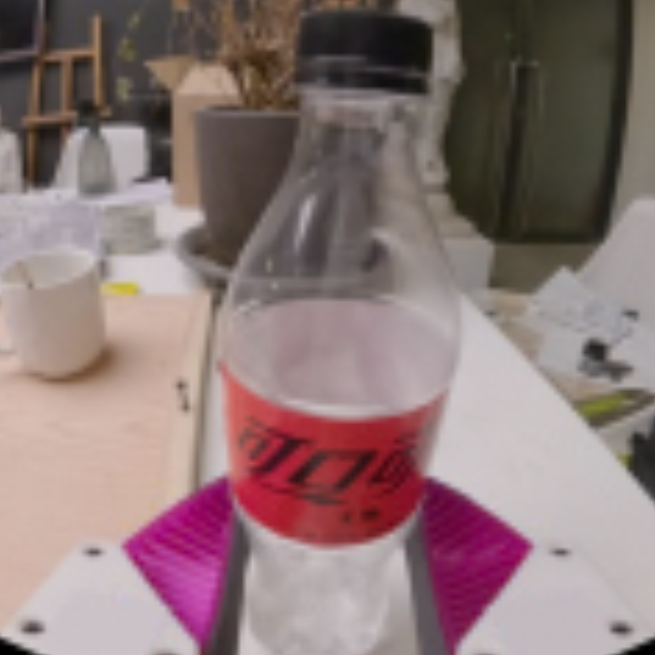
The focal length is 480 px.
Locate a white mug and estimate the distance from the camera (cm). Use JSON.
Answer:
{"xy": [52, 308], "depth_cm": 32.4}

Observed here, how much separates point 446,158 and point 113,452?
310.7 cm

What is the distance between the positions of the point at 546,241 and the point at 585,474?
143.28 inches

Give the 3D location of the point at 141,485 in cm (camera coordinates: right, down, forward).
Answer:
(-11.5, 10.0, 27.5)

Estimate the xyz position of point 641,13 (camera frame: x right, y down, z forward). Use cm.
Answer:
(257.4, -248.8, 265.5)

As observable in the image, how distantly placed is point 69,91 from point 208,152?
220.8cm

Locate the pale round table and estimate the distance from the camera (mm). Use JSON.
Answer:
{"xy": [530, 469], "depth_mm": 307}

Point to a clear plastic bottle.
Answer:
[335, 369]

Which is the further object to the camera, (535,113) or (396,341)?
(535,113)

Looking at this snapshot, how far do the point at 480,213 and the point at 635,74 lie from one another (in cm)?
191.0

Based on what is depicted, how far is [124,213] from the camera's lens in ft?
2.048

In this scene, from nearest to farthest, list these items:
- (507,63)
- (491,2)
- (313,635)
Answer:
(313,635) → (491,2) → (507,63)

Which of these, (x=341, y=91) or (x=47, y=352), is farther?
(x=47, y=352)

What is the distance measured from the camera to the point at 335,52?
0.256 feet

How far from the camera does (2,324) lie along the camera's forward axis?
430 millimetres

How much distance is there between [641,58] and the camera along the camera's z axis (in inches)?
111.23

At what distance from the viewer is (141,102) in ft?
6.991

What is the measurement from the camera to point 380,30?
0.248 feet

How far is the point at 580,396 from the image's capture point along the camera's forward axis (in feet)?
2.686

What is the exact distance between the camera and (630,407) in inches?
31.23
